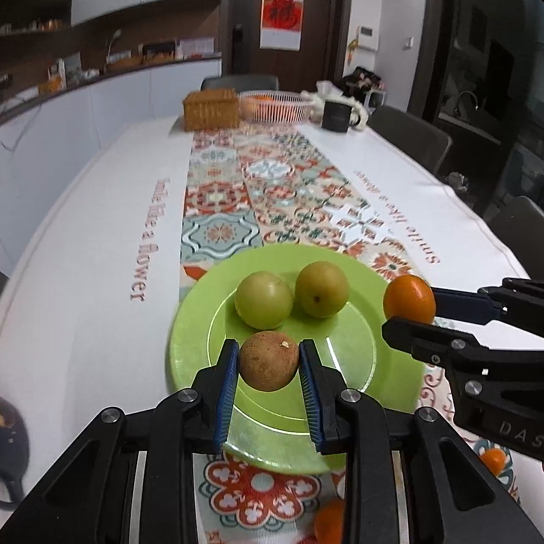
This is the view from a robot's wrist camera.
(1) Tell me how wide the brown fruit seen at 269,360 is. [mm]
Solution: 24
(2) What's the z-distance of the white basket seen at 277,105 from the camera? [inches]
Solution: 25.1
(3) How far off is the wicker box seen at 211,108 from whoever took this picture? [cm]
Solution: 57.9
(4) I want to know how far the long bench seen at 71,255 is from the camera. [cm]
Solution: 28.2
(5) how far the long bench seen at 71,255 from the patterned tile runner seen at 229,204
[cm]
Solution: 23.9
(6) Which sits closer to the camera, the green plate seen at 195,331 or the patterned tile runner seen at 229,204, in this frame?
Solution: green plate
